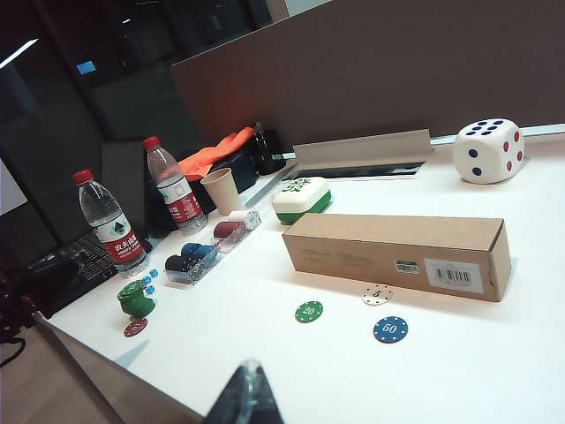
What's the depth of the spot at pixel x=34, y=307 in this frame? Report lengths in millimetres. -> roughly 435 millimetres
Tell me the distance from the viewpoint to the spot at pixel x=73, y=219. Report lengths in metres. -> roughly 2.923 metres
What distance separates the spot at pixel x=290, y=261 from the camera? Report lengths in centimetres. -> roughly 65.3 centimetres
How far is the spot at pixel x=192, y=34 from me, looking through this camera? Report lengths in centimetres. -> roughly 341.6 centimetres
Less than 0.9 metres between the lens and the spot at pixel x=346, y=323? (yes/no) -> yes
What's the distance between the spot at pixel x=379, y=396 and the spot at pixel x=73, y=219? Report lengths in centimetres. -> roughly 302.3 centimetres
